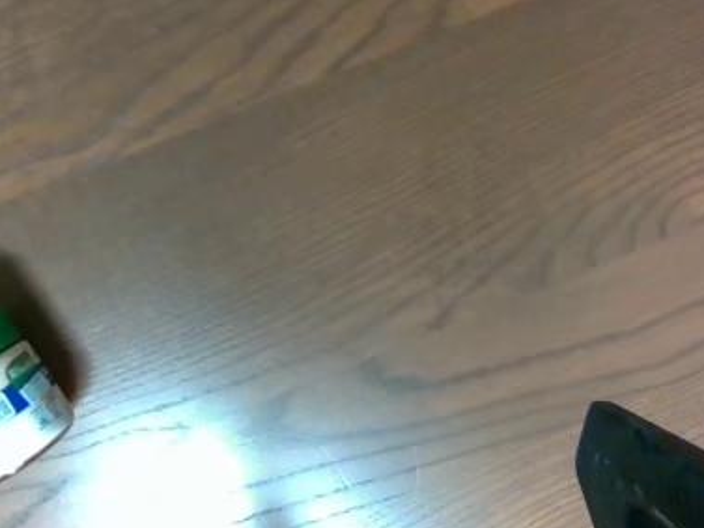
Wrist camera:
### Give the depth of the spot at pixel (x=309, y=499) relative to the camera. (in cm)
41.1 centimetres

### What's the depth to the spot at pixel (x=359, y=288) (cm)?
40.2 centimetres

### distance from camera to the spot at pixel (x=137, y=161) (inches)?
14.4 inches

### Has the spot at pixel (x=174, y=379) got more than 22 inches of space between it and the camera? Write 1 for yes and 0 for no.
0

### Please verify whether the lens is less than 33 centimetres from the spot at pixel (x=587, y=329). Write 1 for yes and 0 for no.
0

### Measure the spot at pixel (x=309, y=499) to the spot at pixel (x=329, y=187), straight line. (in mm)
208 millimetres

